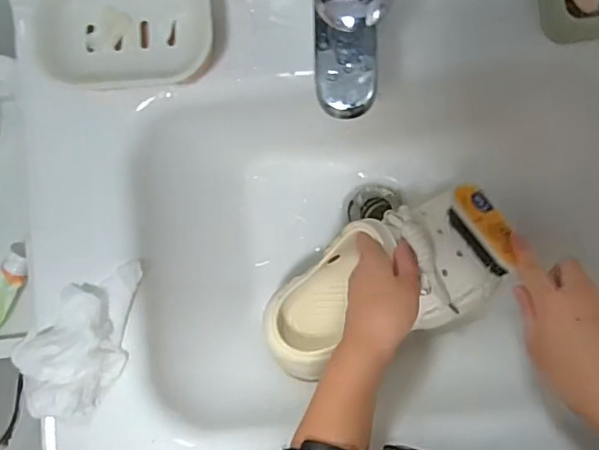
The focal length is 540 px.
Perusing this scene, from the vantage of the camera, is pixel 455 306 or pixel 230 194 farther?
pixel 230 194

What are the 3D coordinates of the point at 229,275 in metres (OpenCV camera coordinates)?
(-0.071, 0.051, 0.557)

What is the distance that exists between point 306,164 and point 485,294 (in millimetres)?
226

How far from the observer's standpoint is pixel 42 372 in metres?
0.47

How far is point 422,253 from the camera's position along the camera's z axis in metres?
0.45

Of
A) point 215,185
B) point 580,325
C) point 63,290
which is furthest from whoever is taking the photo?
point 215,185

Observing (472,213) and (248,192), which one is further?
(248,192)

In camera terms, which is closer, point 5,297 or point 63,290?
point 63,290

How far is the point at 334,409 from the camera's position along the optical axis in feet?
1.16

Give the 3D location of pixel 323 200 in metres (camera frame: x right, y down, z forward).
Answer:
(0.027, -0.027, 0.586)

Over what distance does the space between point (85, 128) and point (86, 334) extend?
0.568ft

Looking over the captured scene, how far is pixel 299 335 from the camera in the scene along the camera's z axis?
0.50 m

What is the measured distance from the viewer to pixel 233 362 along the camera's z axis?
0.55 metres

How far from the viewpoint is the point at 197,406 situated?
51.8 centimetres

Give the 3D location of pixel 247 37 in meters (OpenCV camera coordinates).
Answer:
(-0.049, -0.180, 0.519)

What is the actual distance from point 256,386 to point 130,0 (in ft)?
1.23

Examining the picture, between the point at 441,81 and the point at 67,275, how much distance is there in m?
0.39

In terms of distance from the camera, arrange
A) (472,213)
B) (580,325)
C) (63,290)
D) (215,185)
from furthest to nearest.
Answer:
(215,185) > (63,290) > (472,213) > (580,325)

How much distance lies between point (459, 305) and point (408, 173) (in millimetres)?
159

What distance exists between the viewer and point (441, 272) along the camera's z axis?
47.6 cm

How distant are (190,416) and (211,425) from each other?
2.4 cm

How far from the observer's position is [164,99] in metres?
0.49

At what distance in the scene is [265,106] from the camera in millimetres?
552
